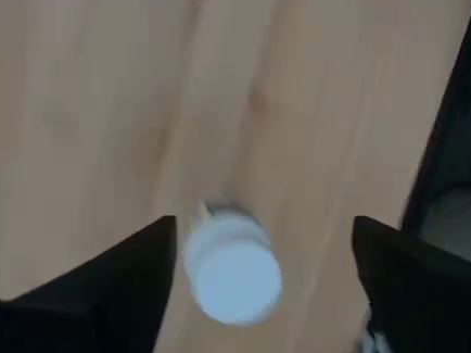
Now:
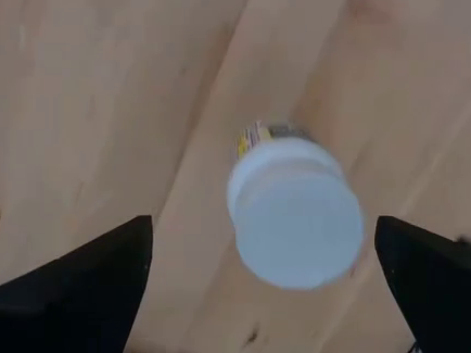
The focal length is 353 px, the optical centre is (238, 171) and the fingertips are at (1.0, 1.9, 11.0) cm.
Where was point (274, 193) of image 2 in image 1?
[218, 261]
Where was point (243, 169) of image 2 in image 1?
[195, 244]
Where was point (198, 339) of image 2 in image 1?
out of view
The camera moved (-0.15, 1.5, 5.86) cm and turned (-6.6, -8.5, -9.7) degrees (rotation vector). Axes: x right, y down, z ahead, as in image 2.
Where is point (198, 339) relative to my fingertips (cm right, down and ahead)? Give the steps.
Match in image 1: out of view, so can't triangulate
Depth by eye ≈ 24.9 cm
Right of the camera ≈ -2.8 cm
Down from the camera ≈ 12.0 cm
From the fingertips = (right, down, depth) - fingertips = (-2.8, 12.0, 24.9) - (1.0, 1.9, 11.0) = (-3.8, 10.1, 13.9) cm
Between the fingers? no
